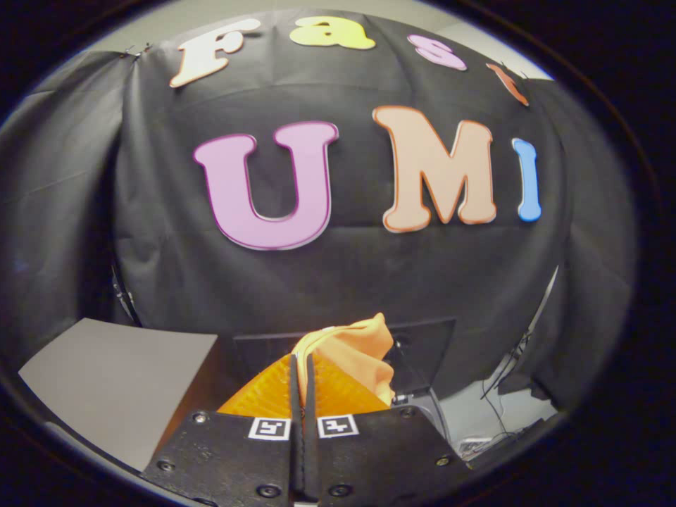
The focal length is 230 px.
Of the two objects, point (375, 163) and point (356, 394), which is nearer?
point (356, 394)

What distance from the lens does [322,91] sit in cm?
40.9

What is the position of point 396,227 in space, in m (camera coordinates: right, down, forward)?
(0.134, -0.067, 0.509)

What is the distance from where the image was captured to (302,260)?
0.515 meters

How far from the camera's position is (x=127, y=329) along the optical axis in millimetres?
258

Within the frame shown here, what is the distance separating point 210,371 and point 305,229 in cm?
36.4

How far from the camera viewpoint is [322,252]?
51.3cm

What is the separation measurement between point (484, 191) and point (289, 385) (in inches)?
24.89

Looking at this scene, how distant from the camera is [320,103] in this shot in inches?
16.41

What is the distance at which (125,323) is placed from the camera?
457 mm

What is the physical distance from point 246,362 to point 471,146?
2.392 ft

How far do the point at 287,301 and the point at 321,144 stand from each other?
42.1 cm

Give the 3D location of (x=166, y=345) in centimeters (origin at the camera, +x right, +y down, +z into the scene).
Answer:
(-25.2, 15.9, 24.9)

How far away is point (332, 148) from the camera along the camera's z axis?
44.7 cm

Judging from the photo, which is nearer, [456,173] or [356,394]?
[356,394]

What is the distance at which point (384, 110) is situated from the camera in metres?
0.425
